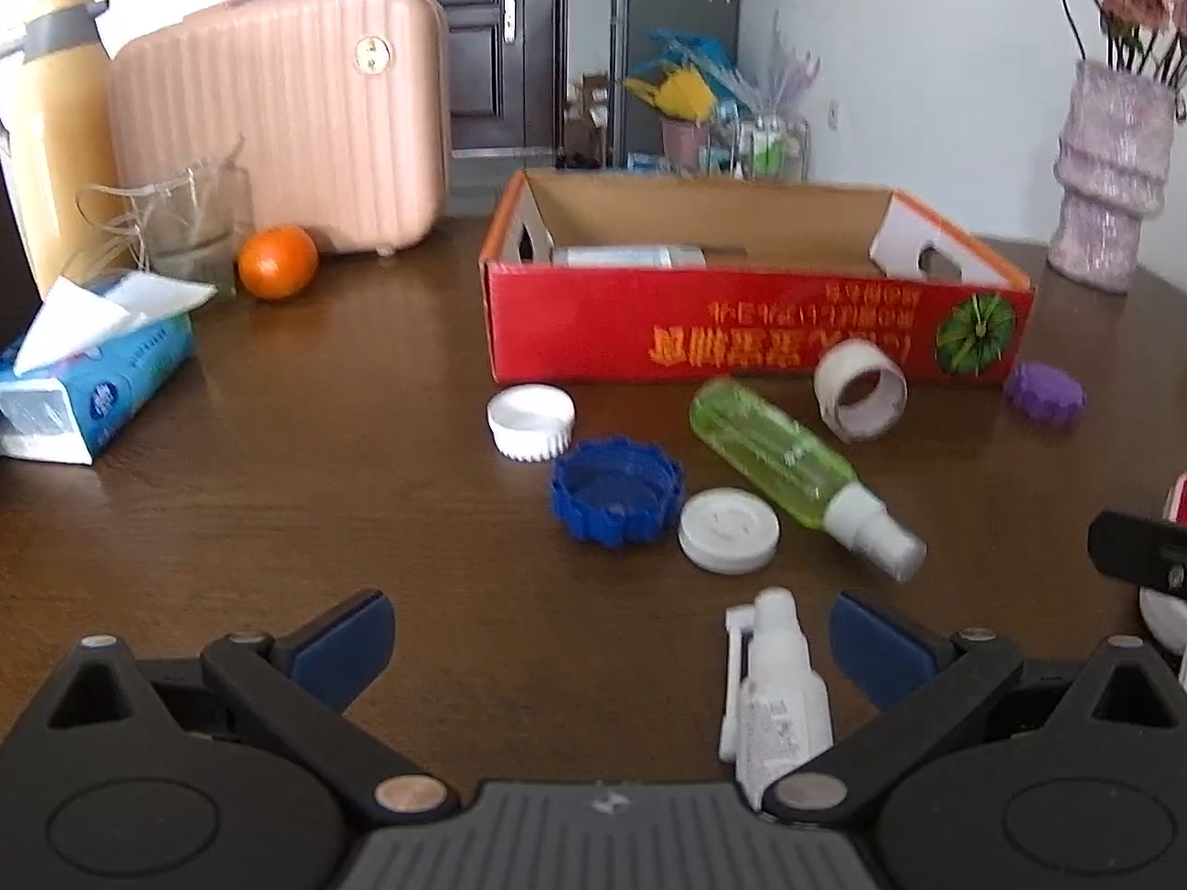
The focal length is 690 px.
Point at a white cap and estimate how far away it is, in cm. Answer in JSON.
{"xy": [533, 418], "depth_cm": 32.5}
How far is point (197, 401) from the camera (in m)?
0.360
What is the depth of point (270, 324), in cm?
44.8
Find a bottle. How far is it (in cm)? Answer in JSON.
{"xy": [742, 426], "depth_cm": 30.2}
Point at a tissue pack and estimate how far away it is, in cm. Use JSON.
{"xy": [66, 409], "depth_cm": 28.2}
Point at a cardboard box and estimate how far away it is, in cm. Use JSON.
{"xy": [823, 273], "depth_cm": 34.5}
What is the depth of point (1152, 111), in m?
0.468
